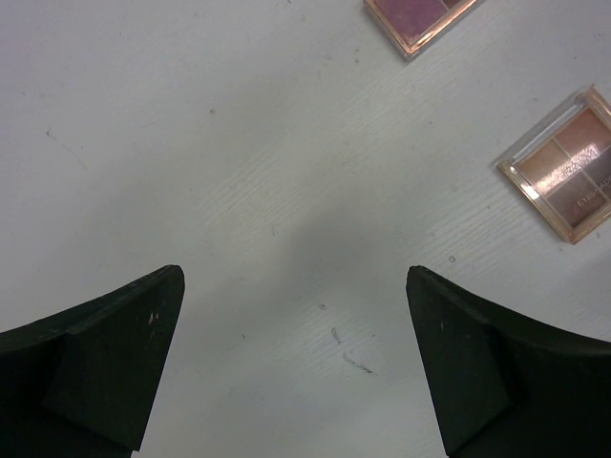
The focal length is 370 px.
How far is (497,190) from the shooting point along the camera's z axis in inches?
9.36

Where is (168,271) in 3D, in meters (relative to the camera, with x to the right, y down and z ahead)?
(-0.052, 0.014, 0.138)

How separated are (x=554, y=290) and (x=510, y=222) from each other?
2.10 inches

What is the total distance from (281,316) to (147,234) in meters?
0.113

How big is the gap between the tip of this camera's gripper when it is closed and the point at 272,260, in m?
0.112

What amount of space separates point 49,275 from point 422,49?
0.310m

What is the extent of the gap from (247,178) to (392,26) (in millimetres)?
133

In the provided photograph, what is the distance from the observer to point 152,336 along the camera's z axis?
122 mm

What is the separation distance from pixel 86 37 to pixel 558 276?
357mm

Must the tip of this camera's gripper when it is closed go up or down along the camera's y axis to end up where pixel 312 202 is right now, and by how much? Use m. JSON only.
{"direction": "up", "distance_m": 0.037}

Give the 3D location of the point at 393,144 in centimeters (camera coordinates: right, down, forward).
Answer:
(5.6, -5.8, 24.2)

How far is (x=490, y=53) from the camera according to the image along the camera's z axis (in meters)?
0.229

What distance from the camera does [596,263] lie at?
0.236m

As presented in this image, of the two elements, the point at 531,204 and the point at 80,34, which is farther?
the point at 80,34

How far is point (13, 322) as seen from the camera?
289mm

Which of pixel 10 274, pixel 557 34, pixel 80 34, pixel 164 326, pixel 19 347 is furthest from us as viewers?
pixel 10 274

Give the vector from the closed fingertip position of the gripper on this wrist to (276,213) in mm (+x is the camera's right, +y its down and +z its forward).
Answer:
(-16, -31, 106)

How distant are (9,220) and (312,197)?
0.762 ft

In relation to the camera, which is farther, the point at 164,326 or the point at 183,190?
the point at 183,190

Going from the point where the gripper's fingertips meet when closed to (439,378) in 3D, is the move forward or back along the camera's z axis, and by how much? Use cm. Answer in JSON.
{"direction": "back", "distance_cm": 3.5}

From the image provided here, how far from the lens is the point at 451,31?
0.756ft

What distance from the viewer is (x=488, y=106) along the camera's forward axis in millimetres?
233

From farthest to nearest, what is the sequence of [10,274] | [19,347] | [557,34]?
[10,274]
[557,34]
[19,347]

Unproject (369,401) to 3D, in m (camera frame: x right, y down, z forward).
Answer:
(0.044, 0.119, 0.263)

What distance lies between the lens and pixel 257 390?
272 mm

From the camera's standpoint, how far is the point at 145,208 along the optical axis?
10.47 inches

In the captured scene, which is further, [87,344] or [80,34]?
[80,34]
